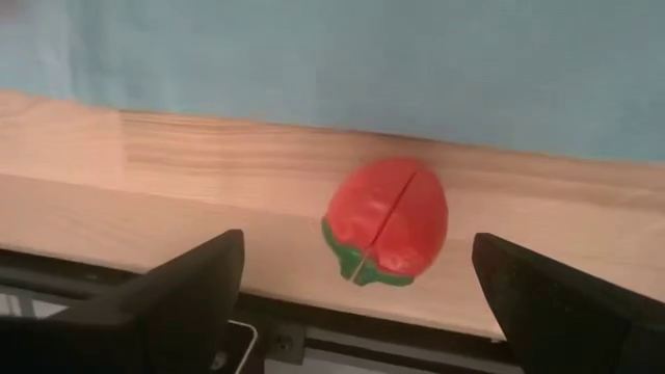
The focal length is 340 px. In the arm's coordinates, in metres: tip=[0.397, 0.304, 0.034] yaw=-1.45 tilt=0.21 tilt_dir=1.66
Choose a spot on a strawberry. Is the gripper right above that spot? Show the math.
Strawberry: at (387, 220)
Going straight down, the gripper lands at: (365, 242)
Gap right in the picture ≈ 0.007 m
Gap up in the picture ≈ 0.008 m
Picture right, in the arm's axes = (cos(yaw), sin(yaw)) = (cos(-1.45), sin(-1.45)) = (0.121, -0.993)
Picture up, in the arm's axes = (-sin(yaw), cos(yaw)) = (0.993, 0.121)
Move = gap right × picture right + gap up × picture up = 0.007 × (0.121, -0.993) + 0.008 × (0.993, 0.121) = (0.009, -0.006) m
Target = tip + move = (0.397, 0.304) + (0.009, -0.006) = (0.406, 0.298) m
Distance to move = √(0.009² + (-0.006)²) = 0.011 m
Lined up (within 0.02 m)? 0.011 < 0.02, so yes
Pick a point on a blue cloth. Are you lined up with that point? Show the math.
Blue cloth: at (343, 62)
Going straight down, the gripper lands at: (365, 242)
Gap right in the picture ≈ -0.014 m
Gap up in the picture ≈ 0.055 m
Picture right, in the arm's axes = (cos(yaw), sin(yaw)) = (cos(-1.45), sin(-1.45)) = (0.121, -0.993)
Picture up, in the arm's axes = (-sin(yaw), cos(yaw)) = (0.993, 0.121)
Move = gap right × picture right + gap up × picture up = -0.014 × (0.121, -0.993) + 0.055 × (0.993, 0.121) = (0.053, 0.021) m
Target = tip + move = (0.397, 0.304) + (0.053, 0.021) = (0.450, 0.325) m
Distance to move = √(0.053² + 0.021²) = 0.057 m
Lined up (within 0.02 m)? 0.057 ≥ 0.02, so no
